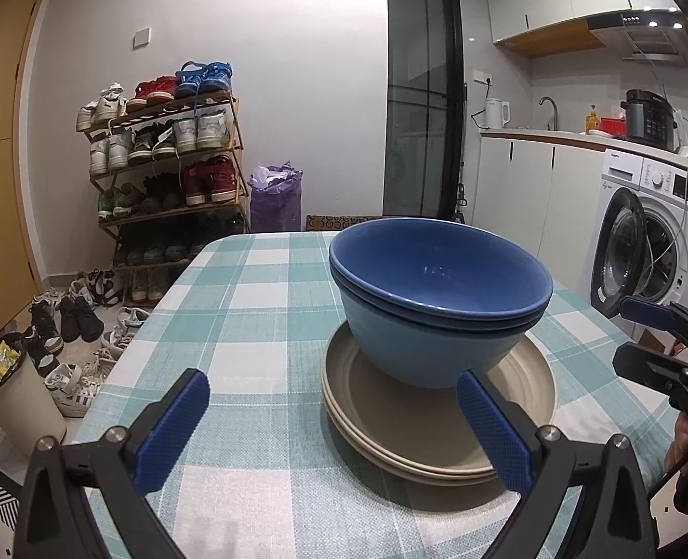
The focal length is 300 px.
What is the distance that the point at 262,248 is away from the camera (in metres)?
0.565

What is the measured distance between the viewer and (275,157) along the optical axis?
121.4cm

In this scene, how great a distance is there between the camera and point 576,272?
3.835 ft

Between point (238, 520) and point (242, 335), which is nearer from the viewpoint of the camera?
point (238, 520)

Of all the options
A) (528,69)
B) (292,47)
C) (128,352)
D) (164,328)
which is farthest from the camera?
(528,69)

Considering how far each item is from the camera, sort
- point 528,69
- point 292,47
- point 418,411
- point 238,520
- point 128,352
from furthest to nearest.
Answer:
point 528,69 > point 292,47 > point 128,352 > point 418,411 > point 238,520

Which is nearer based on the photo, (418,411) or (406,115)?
(418,411)

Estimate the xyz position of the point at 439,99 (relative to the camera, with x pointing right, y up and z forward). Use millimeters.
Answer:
(702, 1306, 1785)

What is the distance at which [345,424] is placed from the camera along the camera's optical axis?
16.7cm

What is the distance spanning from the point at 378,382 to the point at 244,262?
0.353 m

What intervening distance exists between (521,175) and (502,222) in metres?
0.376

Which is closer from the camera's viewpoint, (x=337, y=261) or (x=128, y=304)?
(x=337, y=261)

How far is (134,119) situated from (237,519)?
145.6cm

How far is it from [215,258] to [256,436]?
39.8 centimetres

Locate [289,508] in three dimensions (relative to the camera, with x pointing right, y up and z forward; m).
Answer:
(-0.033, -0.142, 0.141)

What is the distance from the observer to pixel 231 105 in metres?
0.912

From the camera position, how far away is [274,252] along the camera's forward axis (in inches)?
21.61

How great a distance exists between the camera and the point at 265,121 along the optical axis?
113.2cm

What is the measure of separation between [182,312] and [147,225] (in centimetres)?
107.5

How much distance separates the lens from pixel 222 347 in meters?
0.284

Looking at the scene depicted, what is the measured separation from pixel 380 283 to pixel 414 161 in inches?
77.56

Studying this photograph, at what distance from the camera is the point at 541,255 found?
144.6cm

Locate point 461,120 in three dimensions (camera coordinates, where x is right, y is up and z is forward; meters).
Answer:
(0.874, 1.165, 1.827)
